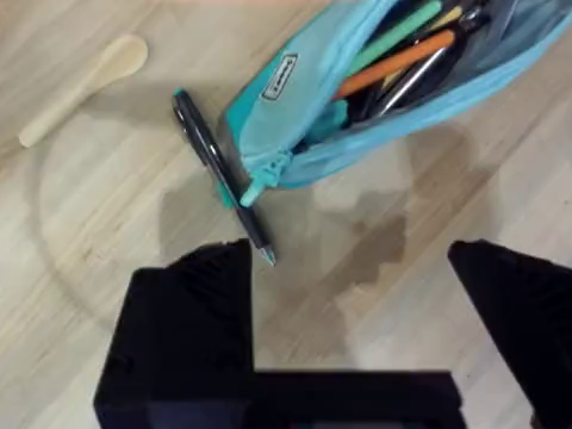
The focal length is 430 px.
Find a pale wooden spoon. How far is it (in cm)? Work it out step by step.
Location: (81, 84)
Edge pixels: (19, 132), (146, 40)
Span in the image = sqrt((146 - 19)^2 + (132 - 40)^2) = 157 px
Actual span ≈ 10.8 cm
Depth = focal length * actual span / span in the image = 430 * 10.8 / 157 = 29.6 cm
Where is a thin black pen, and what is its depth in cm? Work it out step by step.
Location: (219, 173)
Edge pixels: (175, 93), (273, 264)
Span in the image = sqrt((273 - 175)^2 + (264 - 93)^2) = 197 px
Actual span ≈ 14.3 cm
Depth = focal length * actual span / span in the image = 430 * 14.3 / 197 = 31.2 cm
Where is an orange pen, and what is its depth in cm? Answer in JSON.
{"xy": [400, 62], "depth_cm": 28.9}
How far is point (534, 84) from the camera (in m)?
0.344
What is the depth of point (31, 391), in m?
0.323
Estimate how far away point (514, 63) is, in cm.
24.5
